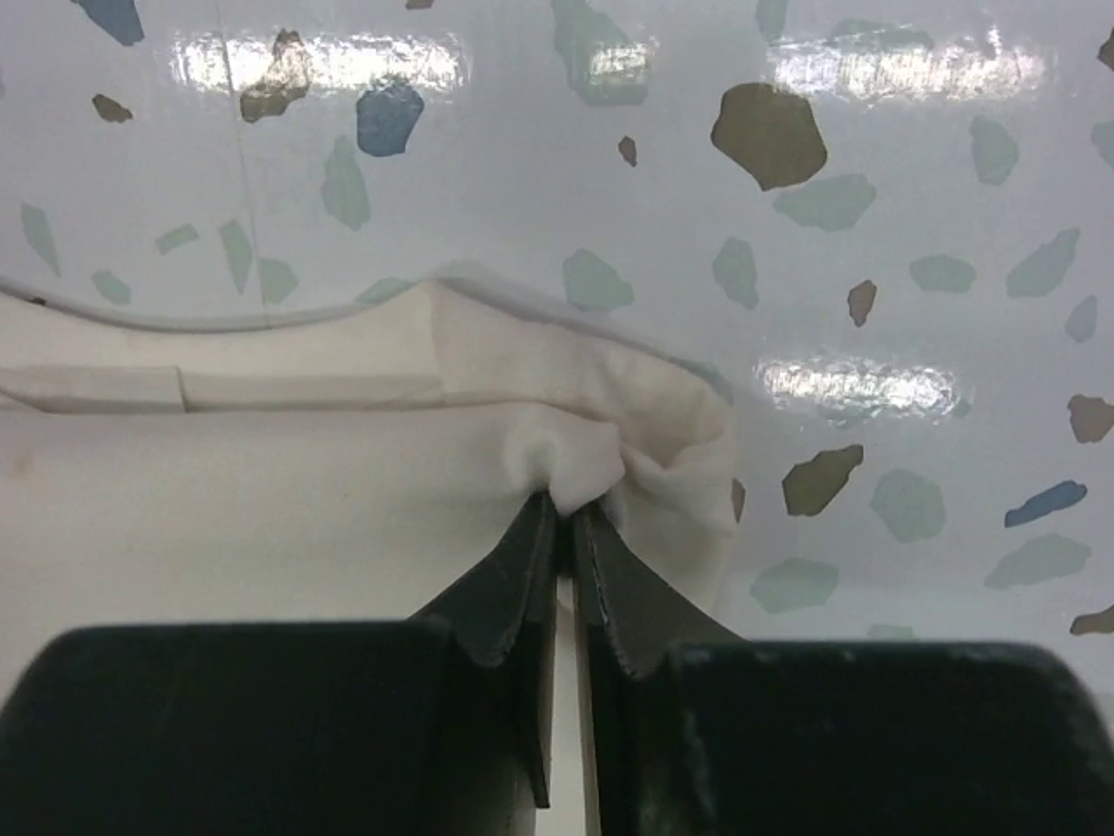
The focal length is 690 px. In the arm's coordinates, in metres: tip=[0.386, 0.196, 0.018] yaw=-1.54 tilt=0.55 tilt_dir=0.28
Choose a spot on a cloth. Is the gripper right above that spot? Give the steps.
Cloth: at (307, 471)
Spot straight below the gripper: (570, 495)
Gap right in the image ≈ -0.057 m
Gap up in the image ≈ 0.008 m
Image right, in the arm's axes = (cos(yaw), sin(yaw)) = (cos(-1.54), sin(-1.54)) = (0.031, -1.000)
Image up, in the arm's axes = (-sin(yaw), cos(yaw)) = (1.000, 0.031)
Move = gap right × image right + gap up × image up = -0.057 × (0.031, -1.000) + 0.008 × (1.000, 0.031) = (0.006, 0.057) m
Target = tip + move = (0.386, 0.196) + (0.006, 0.057) = (0.392, 0.253) m
Distance to move = √(0.006² + 0.057²) = 0.057 m
Lined up (within 0.02 m)? 0.057 ≥ 0.02, so no
